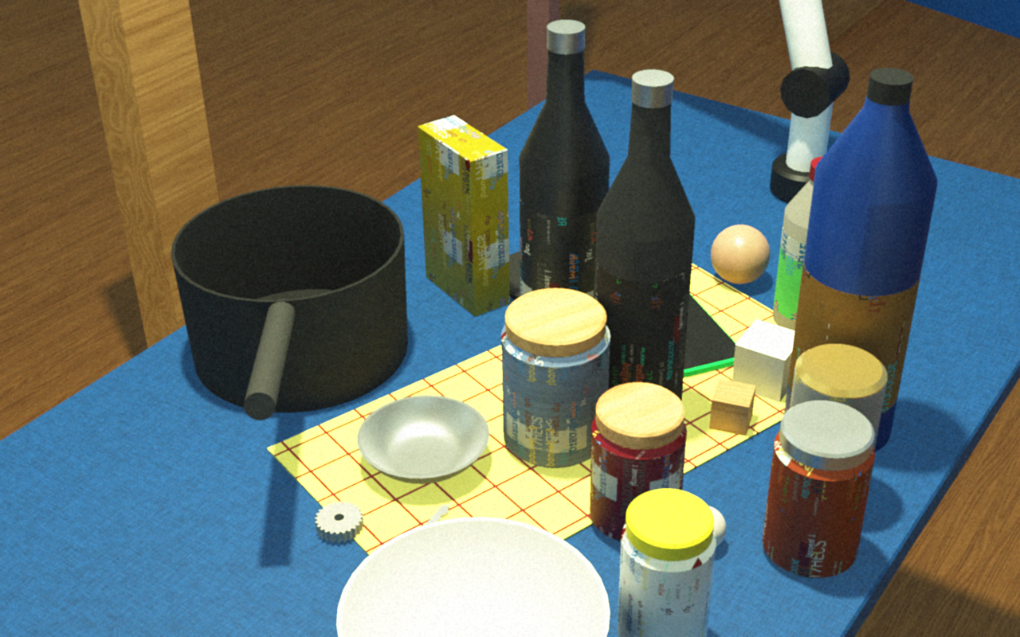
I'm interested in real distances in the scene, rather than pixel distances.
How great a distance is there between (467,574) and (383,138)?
2.81 meters

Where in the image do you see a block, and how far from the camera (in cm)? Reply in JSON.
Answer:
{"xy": [732, 407], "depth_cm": 108.3}

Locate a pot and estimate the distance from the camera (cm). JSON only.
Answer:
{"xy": [286, 264], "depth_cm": 127.1}

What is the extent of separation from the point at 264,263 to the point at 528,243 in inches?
11.11

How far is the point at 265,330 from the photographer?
40.05 inches

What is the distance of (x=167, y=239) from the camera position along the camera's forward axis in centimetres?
230.7

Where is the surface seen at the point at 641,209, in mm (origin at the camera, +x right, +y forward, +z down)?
(98, 990, -81)

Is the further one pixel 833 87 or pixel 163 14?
pixel 163 14

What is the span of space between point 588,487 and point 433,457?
0.13 metres

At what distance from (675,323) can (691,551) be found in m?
0.25

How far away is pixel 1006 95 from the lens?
12.593 ft

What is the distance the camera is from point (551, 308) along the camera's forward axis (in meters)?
1.03

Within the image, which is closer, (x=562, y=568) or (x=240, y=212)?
(x=562, y=568)

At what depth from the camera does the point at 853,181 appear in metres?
0.95

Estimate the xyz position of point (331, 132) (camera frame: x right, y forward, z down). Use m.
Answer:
(-0.497, 3.686, -0.517)

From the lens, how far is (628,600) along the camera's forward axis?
87.4cm

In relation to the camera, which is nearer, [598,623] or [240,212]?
[598,623]

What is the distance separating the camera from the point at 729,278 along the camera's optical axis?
127.1 centimetres

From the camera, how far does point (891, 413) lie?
1065mm
